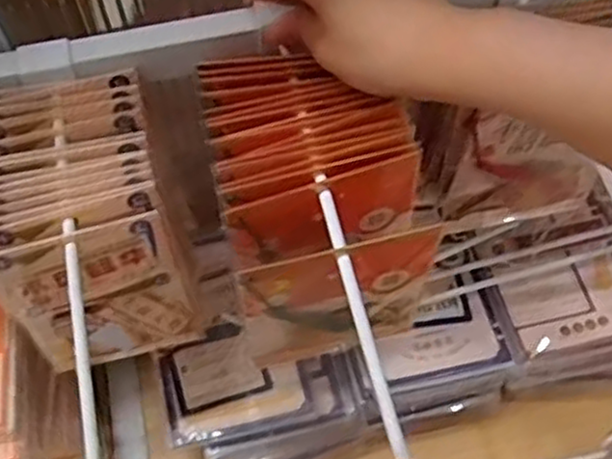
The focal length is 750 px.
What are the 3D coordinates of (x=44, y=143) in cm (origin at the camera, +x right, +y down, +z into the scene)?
(-13.5, -4.4, 38.4)

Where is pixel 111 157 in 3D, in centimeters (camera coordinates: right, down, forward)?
(-9.8, -3.6, 37.4)

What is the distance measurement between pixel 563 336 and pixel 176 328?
322 mm

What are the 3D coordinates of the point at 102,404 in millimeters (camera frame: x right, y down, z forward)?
(-176, 151, 645)

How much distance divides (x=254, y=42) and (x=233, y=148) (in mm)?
63

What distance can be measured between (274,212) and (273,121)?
0.05 m

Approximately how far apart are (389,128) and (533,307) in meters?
0.30

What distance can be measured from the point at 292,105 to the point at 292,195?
0.05 meters

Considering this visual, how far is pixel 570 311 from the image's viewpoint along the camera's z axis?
61.0 cm

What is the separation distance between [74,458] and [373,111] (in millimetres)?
386

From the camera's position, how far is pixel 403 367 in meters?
0.58

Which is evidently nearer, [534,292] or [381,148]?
[381,148]

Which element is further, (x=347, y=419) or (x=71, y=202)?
(x=347, y=419)

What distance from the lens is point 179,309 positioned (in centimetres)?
43.3

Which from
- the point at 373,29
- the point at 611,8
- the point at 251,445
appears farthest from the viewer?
the point at 251,445

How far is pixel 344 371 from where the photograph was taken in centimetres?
58.2

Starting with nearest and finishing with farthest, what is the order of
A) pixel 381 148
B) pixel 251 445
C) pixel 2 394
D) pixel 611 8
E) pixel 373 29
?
1. pixel 373 29
2. pixel 381 148
3. pixel 611 8
4. pixel 2 394
5. pixel 251 445

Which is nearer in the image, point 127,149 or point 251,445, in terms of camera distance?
point 127,149

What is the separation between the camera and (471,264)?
615mm

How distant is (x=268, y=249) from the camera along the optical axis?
0.39m

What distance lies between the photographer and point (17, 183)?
371 millimetres

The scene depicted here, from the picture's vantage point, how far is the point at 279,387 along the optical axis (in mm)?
578

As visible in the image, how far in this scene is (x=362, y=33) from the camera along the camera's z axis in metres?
0.34
